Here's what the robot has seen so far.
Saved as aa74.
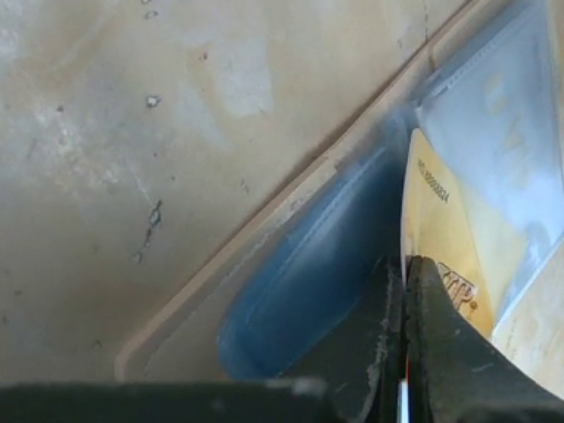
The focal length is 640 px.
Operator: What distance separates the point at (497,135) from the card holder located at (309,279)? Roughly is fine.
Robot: The distance is about 0.07 metres.
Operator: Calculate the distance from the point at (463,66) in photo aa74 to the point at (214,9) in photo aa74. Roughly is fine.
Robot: About 0.07 metres.
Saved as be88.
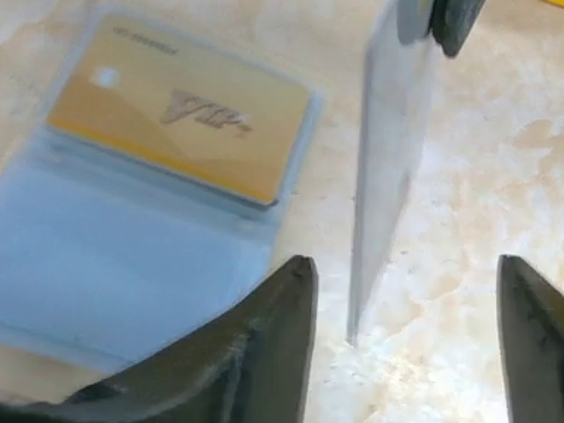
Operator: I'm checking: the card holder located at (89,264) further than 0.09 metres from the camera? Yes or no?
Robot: Yes
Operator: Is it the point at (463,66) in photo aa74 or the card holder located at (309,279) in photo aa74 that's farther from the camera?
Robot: The point at (463,66) in photo aa74.
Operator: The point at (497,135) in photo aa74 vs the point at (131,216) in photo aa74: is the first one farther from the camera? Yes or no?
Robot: Yes
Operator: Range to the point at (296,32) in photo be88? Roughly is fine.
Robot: Roughly 0.30 metres from the viewpoint.
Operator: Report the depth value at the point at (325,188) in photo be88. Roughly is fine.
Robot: About 0.27 metres.
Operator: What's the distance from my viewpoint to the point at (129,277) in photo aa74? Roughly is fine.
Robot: 0.11 metres from the camera.
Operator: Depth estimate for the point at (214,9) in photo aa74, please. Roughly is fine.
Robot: It's roughly 0.11 metres from the lens.
